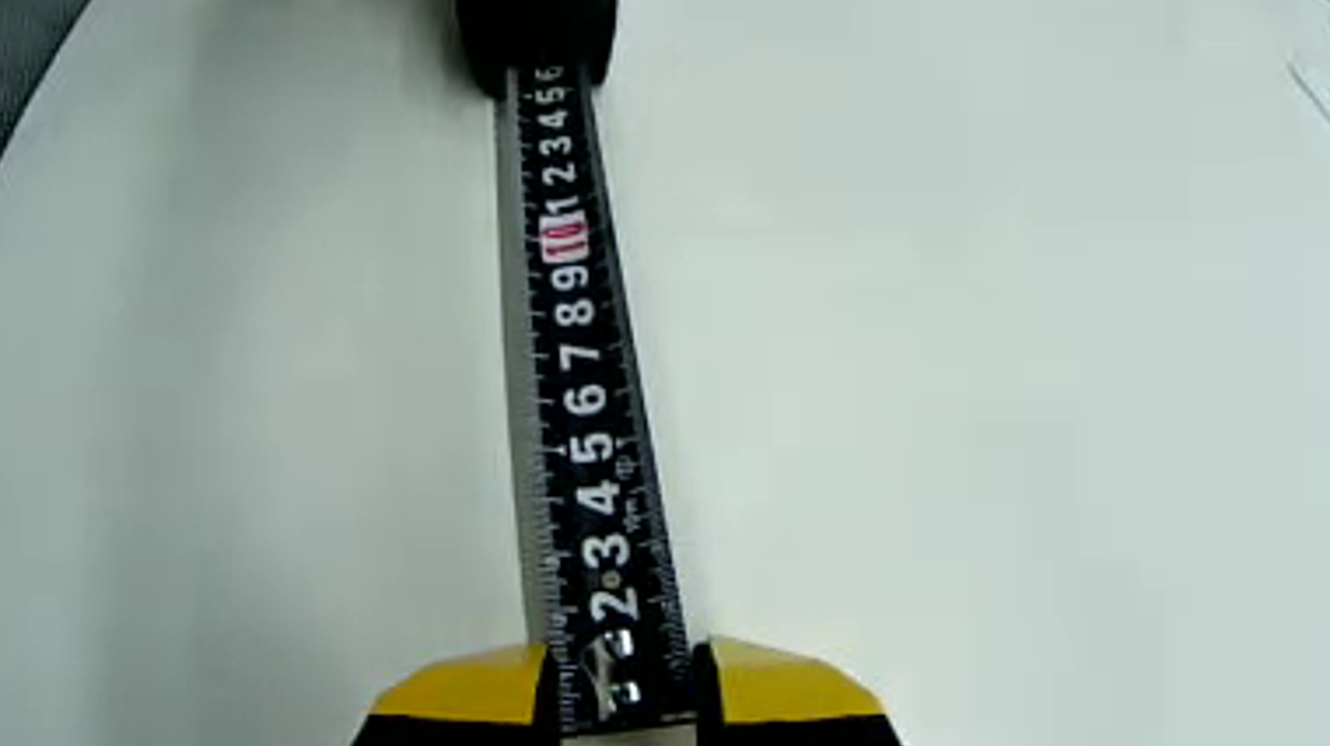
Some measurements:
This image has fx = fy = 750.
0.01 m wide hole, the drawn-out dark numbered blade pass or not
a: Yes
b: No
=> b
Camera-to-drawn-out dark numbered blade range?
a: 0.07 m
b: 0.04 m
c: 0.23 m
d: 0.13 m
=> d
